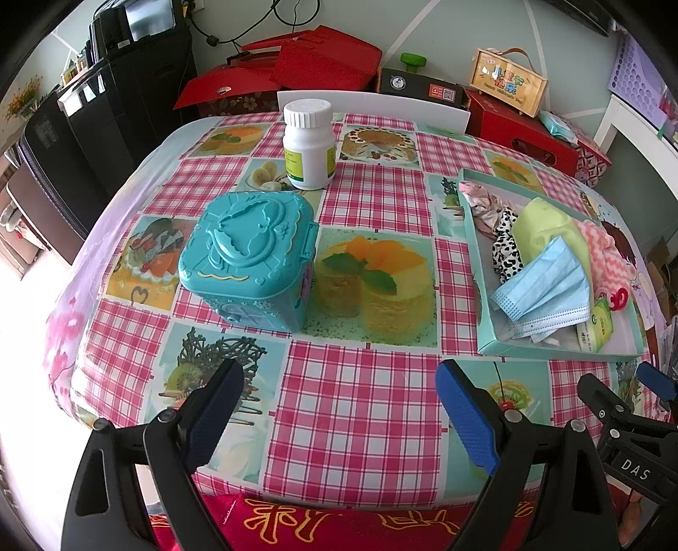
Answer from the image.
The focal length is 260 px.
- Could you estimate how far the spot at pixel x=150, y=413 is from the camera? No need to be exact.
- 162 millimeters
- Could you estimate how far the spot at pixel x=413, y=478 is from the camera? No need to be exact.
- 144 millimeters
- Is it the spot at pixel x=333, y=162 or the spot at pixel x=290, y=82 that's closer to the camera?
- the spot at pixel x=333, y=162
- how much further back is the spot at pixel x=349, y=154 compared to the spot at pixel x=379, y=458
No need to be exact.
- 180 millimeters
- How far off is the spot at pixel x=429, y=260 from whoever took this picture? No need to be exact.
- 241 millimeters
